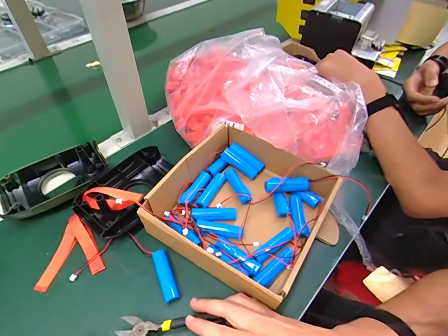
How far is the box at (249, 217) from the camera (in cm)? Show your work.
Edge pixels: (146, 194), (300, 271)
Real size ≈ 24.6 cm
Apparent size = √((300 - 146)² + (271 - 194)²) = 172 px
Focal length ≈ 270 px
Depth = focal length · real size / apparent size = 270 · 24.6 / 172 = 38.6 cm
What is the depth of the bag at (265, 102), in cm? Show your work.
Edge pixels: (165, 77), (366, 115)
Real size ≈ 36.9 cm
Apparent size = √((366 - 165)² + (115 - 77)²) = 205 px
Depth = focal length · real size / apparent size = 270 · 36.9 / 205 = 48.6 cm
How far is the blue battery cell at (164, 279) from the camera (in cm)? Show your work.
Edge pixels: (156, 250), (173, 300)
Real size ≈ 6.8 cm
Apparent size = √((173 - 156)² + (300 - 250)²) = 53 px
Depth = focal length · real size / apparent size = 270 · 6.8 / 53 = 34.6 cm
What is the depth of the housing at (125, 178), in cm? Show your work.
Edge pixels: (89, 227), (168, 161)
Real size ≈ 16.0 cm
Apparent size = √((168 - 89)² + (227 - 161)²) = 103 px
Depth = focal length · real size / apparent size = 270 · 16.0 / 103 = 41.9 cm
